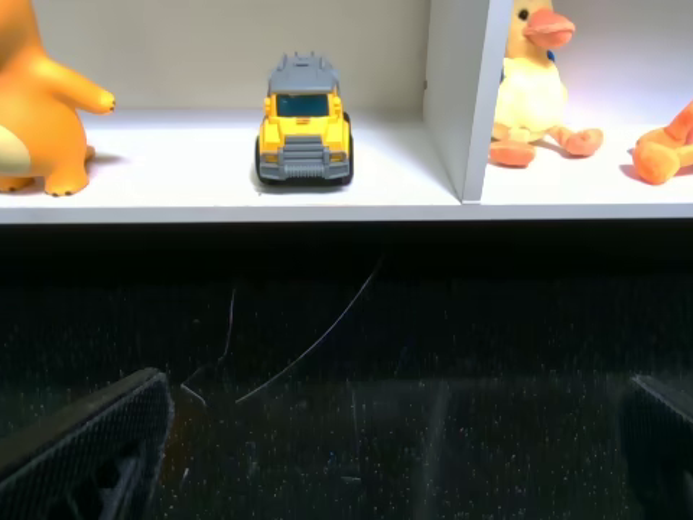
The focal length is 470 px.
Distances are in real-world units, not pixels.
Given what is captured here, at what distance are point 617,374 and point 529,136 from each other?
178mm

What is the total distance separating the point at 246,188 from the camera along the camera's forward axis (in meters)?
0.31

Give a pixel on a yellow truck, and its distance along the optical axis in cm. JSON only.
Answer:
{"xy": [303, 123], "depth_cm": 28.2}

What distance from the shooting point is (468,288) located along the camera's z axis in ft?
1.25

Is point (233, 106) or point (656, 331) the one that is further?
point (233, 106)

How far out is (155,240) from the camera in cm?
44.1

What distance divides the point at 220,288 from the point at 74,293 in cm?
11.3

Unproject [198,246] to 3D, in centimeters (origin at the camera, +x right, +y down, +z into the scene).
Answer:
(-13.4, -1.2, 43.0)

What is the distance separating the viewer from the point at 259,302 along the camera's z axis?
36.6 centimetres

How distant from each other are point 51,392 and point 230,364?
10.8cm

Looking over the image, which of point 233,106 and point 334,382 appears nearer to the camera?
point 334,382

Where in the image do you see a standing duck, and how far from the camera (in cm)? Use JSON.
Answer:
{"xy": [534, 87], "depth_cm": 33.1}

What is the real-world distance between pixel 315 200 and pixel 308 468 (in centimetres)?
15.6

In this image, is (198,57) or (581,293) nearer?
(581,293)

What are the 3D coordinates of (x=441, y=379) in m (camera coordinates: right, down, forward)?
(0.061, 0.077, 0.300)

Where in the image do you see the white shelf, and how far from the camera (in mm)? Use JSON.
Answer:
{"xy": [202, 195], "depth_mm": 301}

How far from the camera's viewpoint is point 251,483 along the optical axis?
24.3 centimetres

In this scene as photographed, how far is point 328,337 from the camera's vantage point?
335mm

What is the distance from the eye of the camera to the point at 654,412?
0.265ft

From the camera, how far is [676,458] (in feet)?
0.24
